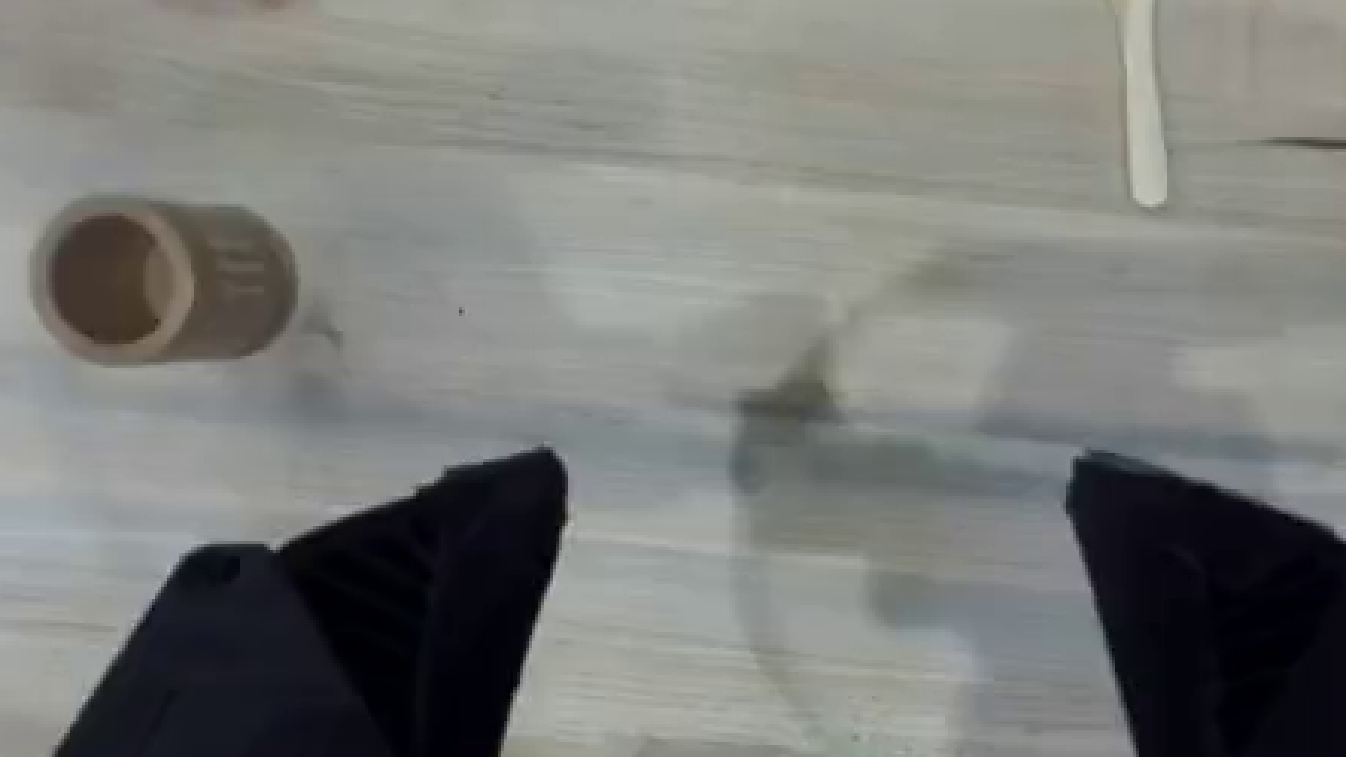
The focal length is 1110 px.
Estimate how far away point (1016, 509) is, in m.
0.429
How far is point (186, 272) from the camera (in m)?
0.374
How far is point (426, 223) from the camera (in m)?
0.427
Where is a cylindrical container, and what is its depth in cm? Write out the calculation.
Location: (162, 278)
Edge pixels: (164, 202), (164, 360)
Size in the image = 360 − 202 = 158 px
True size ≈ 5.4 cm
Distance = focal length × true size / size in the image = 1110 × 5.4 / 158 = 37.9 cm
